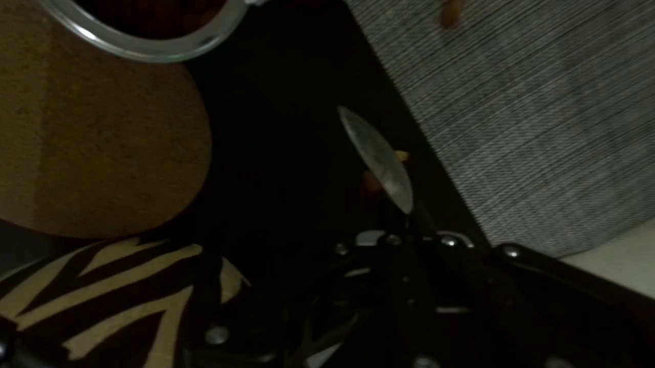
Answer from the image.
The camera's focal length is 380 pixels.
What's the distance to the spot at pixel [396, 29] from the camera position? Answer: 21.2 centimetres
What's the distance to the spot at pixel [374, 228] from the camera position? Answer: 30.9 centimetres
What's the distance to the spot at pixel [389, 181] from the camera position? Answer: 16.1 centimetres
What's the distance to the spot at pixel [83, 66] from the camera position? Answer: 20.5 centimetres
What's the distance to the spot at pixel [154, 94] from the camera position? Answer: 21.9 centimetres
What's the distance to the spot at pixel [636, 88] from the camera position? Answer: 24.4 centimetres
